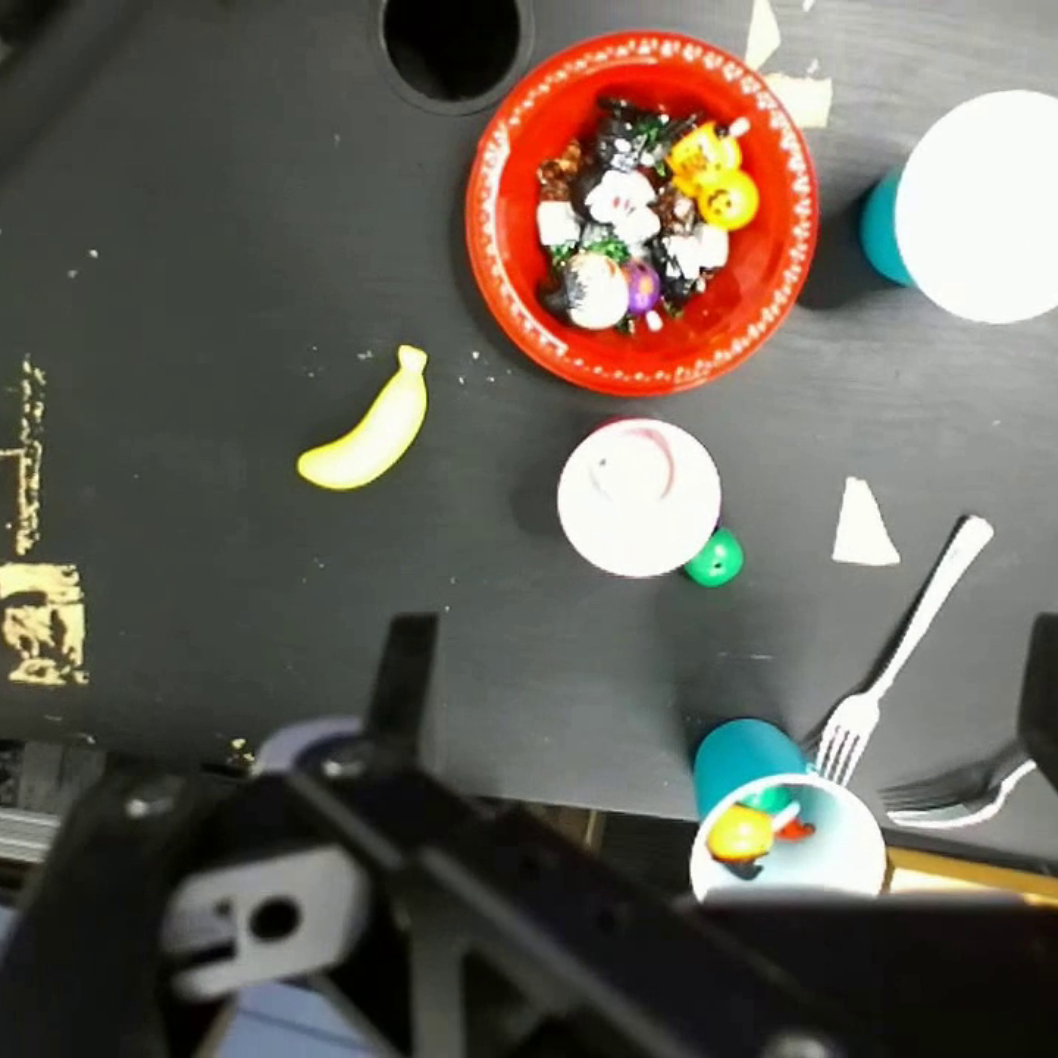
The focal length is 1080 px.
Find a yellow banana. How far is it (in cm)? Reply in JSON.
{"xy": [351, 460], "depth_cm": 59.4}
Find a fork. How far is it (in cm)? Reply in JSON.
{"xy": [854, 717], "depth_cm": 65.4}
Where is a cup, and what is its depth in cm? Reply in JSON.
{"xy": [992, 215], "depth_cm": 48.0}
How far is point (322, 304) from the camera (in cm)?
60.2
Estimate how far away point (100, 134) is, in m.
0.583
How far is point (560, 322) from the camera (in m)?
0.566
